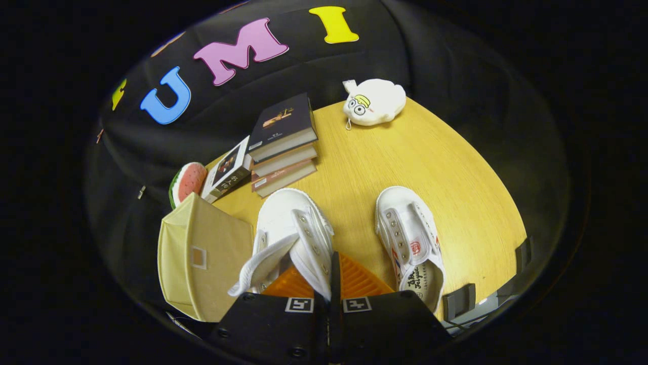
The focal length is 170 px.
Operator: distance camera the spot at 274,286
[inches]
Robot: I'd estimate 3.3 in.
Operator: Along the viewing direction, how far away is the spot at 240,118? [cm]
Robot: The depth is 63.9 cm.
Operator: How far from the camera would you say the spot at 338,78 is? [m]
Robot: Close to 0.598 m.
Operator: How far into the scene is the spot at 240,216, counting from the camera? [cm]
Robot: The camera is 39.9 cm from the spot at 240,216.
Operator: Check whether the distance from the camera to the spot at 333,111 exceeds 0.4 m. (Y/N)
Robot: Y
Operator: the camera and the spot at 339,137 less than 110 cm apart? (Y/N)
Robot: Y
